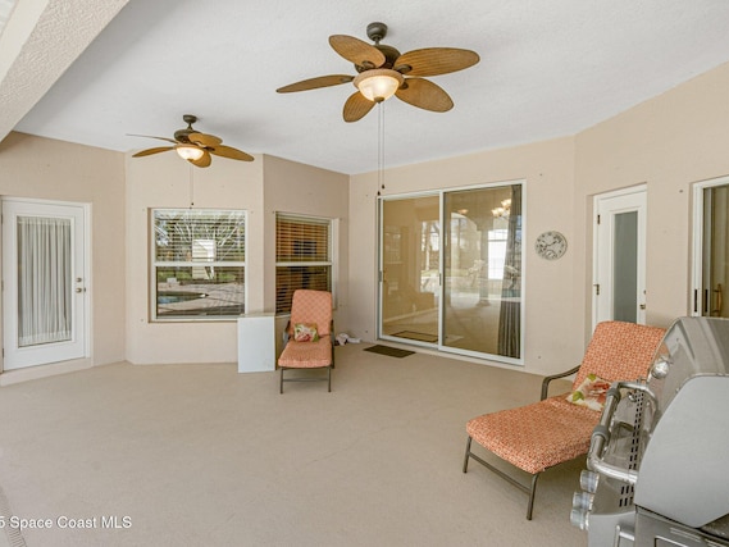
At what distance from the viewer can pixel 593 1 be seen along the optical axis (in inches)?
76.8

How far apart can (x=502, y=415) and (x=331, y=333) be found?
8.27ft

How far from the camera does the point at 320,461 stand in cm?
247

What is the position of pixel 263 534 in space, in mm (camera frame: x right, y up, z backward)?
(-500, -1291, -1817)

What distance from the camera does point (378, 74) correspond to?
81.8 inches

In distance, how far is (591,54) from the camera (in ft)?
8.04

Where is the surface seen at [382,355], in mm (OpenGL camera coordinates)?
(251, -1147, -5139)

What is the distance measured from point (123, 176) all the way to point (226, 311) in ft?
7.07

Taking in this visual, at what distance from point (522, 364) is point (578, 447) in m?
2.57

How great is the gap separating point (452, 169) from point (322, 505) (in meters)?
4.20

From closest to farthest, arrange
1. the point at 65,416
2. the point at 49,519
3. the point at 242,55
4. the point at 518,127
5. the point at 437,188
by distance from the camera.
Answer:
the point at 49,519, the point at 242,55, the point at 65,416, the point at 518,127, the point at 437,188

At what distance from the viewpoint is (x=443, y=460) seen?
2.49 m

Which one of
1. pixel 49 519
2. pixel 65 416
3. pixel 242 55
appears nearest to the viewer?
pixel 49 519

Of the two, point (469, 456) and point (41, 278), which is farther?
point (41, 278)

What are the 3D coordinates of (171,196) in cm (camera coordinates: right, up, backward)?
(-244, 97, -466)

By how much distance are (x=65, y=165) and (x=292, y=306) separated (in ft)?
10.0

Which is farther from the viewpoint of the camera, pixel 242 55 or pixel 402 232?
pixel 402 232

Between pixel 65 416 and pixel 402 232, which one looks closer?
pixel 65 416

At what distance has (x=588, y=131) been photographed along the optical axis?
3784mm

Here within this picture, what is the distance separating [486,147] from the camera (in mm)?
4537

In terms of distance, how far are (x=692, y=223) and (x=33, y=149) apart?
6338 millimetres

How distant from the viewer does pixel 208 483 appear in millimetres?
2222

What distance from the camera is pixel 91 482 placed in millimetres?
2230
